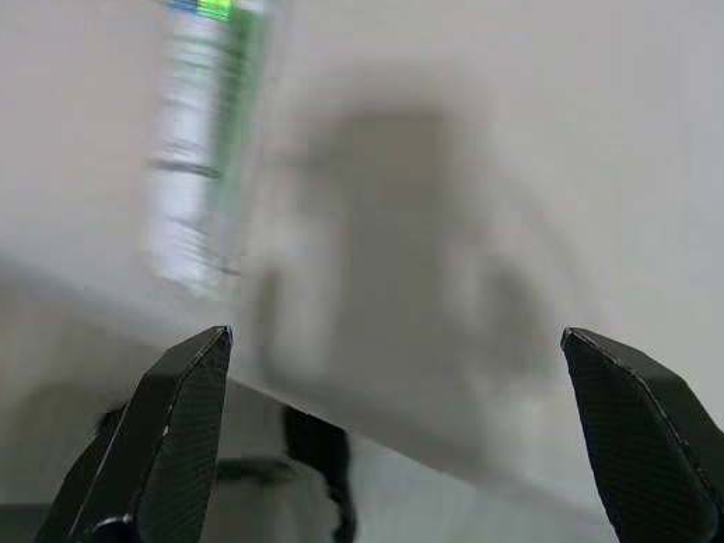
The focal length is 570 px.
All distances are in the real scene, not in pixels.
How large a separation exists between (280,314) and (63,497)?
112mm

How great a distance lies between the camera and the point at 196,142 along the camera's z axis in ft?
0.58

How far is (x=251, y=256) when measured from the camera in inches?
6.98

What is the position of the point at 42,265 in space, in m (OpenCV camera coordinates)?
(-0.102, -0.002, 0.178)

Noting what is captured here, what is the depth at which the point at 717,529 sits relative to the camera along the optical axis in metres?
0.07

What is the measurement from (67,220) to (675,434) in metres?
0.17

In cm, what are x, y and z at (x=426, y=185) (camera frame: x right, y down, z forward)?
(2.0, -2.7, 17.5)

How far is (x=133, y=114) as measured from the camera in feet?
0.58

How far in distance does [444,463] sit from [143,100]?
147mm

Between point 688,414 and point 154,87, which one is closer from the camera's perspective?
point 688,414

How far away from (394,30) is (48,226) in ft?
0.41

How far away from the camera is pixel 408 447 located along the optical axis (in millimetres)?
178

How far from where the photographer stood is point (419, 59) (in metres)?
0.18

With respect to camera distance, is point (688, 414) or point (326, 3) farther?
point (326, 3)

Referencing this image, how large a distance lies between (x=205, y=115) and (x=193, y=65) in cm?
1.6

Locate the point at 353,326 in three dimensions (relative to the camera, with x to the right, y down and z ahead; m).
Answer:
(-0.003, 0.017, 0.176)

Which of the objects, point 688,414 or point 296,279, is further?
point 296,279

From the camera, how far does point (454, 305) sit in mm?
174

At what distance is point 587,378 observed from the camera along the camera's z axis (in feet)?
0.33

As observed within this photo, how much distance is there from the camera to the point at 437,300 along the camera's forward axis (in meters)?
0.17
